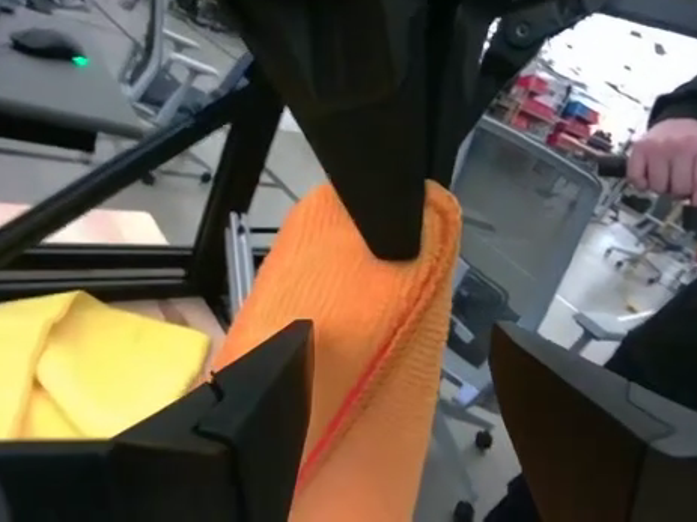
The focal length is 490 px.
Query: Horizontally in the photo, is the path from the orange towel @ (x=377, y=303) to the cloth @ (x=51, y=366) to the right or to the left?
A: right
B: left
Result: B: left
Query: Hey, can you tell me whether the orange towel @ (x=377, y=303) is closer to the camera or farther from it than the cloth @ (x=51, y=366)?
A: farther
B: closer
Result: B: closer
